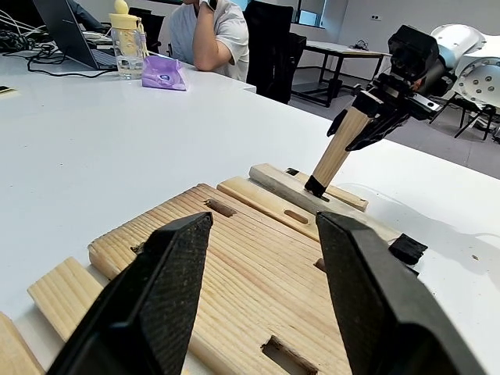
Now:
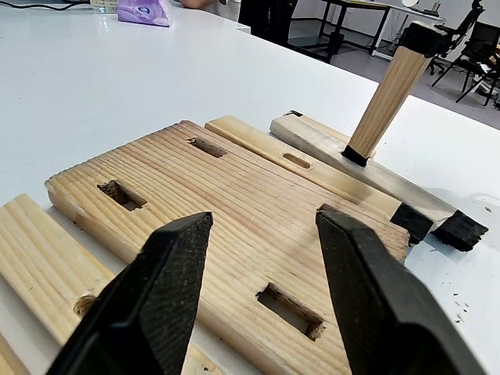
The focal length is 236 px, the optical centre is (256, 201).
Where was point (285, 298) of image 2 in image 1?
[286, 350]
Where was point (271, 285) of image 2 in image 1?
[274, 337]
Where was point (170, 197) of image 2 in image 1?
hidden
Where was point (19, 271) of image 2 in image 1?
[72, 326]
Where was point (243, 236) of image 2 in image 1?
[250, 291]
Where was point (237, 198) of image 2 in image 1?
[245, 255]
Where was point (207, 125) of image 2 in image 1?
[218, 186]
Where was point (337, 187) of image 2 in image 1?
hidden
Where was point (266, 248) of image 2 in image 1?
[270, 302]
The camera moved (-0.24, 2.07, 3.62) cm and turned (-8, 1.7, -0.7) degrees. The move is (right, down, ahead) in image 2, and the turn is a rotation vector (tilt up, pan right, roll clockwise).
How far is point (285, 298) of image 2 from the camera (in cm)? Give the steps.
Match in image 1: (286, 350)
Lens distortion: small
Without the rotation = (286, 350) rotated by (8, -1.7, 0.7) degrees = (275, 307)
Shift in x = 275 - 285 = -10 px
Pixels from centre = 275 - 256 = 19 px
Depth = (focal length * move right - pixels from centre * move ahead) / shift = (236 * (-0.24) - 19 * 3.62) / (-10) = (-56.64 - 68.78) / (-10) = -125.42 / (-10) = 12.5 cm
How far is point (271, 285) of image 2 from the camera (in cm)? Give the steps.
Match in image 1: (274, 337)
Lens distortion: small
Without the rotation = (274, 337) rotated by (8, -1.7, 0.7) degrees = (265, 296)
Shift in y = 296 - 285 = 11 px
Pixels from centre = 296 - 201 = 95 px
Depth = (focal length * move down - pixels from centre * move ahead) / shift = (236 * 2.07 - 95 * 3.62) / 11 = (488.52 - 343.9) / 11 = 144.62 / 11 = 13.1 cm
